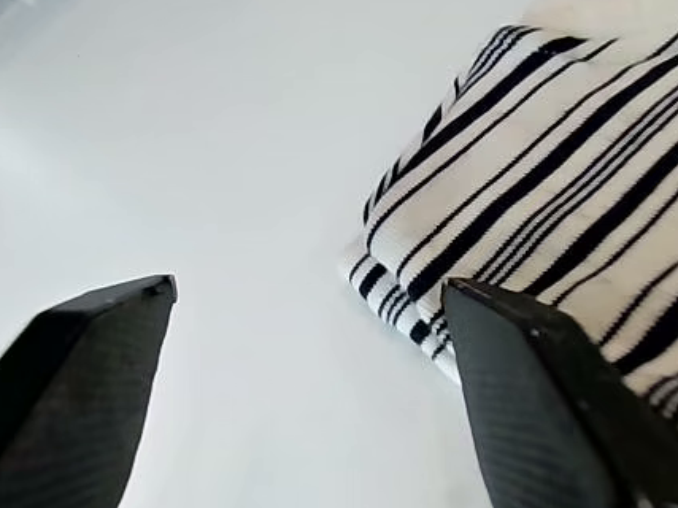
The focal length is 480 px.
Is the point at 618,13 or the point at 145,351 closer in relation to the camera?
the point at 145,351

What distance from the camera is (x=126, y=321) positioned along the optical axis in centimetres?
7.8

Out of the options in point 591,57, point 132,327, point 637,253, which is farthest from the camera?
point 591,57

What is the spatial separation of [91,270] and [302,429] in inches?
5.22

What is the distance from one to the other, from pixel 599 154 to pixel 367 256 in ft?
0.223

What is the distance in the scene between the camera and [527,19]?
17.3 centimetres

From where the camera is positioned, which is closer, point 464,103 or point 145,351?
point 145,351

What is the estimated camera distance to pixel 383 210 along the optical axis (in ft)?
0.496

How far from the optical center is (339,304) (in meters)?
0.139

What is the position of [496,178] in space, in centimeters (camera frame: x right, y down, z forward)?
(4.5, -2.2, 14.1)

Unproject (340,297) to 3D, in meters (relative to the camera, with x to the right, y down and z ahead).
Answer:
(0.000, 0.013, 0.140)

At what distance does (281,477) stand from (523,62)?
14.7 cm

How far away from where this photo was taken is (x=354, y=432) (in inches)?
4.65

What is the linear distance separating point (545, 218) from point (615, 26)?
0.076m

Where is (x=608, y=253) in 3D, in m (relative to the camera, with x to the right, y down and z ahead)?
(0.064, 0.000, 0.116)

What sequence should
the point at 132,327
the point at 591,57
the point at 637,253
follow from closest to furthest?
1. the point at 132,327
2. the point at 637,253
3. the point at 591,57

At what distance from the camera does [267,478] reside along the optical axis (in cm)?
12.1

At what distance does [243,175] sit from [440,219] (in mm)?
91

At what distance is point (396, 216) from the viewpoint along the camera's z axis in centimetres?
14.8

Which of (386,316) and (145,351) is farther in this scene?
(386,316)

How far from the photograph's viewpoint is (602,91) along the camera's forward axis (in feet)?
0.472

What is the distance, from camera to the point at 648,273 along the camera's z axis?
109mm

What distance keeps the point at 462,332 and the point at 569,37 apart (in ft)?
0.398
